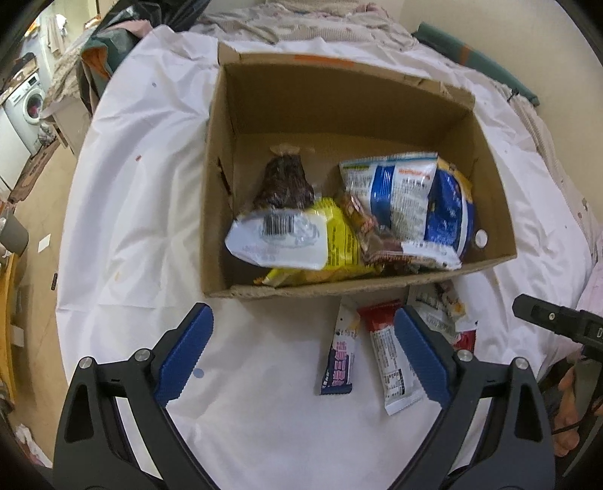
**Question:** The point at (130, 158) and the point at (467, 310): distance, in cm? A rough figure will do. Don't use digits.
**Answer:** Forty-eight centimetres

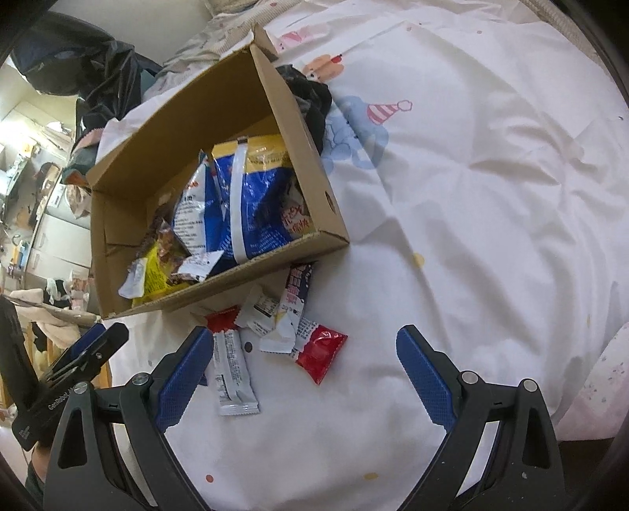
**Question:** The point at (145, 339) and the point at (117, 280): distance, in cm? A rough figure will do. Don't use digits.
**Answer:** Eleven centimetres

